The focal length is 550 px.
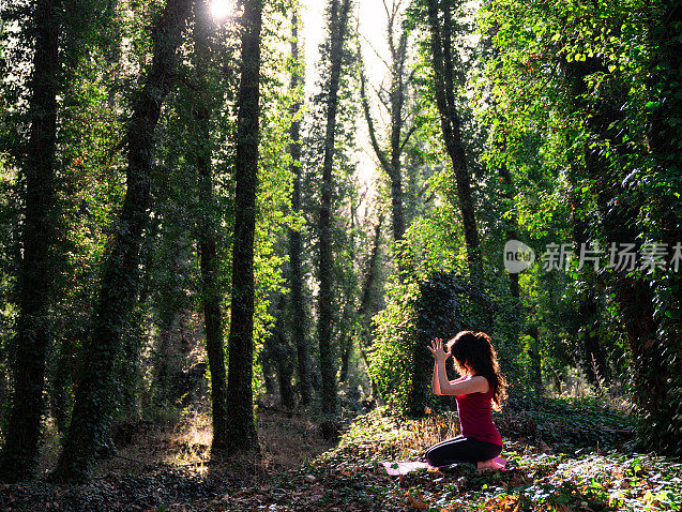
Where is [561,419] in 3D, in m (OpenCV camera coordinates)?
(4.18, 3.10, 10.66)

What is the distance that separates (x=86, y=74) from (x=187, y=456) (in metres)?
9.52

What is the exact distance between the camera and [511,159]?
47.5ft

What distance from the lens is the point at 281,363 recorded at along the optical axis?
987 inches

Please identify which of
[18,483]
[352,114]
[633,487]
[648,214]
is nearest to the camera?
[633,487]

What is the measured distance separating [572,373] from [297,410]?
12987 mm

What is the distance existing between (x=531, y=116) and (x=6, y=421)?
12901mm

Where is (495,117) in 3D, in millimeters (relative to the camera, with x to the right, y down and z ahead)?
(3705, -3344, 13447)

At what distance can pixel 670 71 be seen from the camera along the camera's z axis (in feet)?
23.0

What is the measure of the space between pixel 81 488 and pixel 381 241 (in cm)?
2561

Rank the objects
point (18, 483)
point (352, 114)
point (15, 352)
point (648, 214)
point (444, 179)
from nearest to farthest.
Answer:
point (648, 214) → point (18, 483) → point (15, 352) → point (444, 179) → point (352, 114)

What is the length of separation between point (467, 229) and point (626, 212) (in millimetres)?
10096

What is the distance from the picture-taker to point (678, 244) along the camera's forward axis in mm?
6903

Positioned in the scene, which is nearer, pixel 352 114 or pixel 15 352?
pixel 15 352

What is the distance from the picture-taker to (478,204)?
20.2 meters

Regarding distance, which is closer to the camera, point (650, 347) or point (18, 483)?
point (650, 347)

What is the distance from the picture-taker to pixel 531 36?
1212 centimetres

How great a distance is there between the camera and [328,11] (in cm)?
2305

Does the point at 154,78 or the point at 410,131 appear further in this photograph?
the point at 410,131

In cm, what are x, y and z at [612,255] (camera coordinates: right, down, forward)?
(383, -1, 797)

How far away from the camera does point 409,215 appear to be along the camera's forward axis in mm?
33827

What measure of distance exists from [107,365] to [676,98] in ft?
33.0

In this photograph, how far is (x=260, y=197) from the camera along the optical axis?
16.9 m
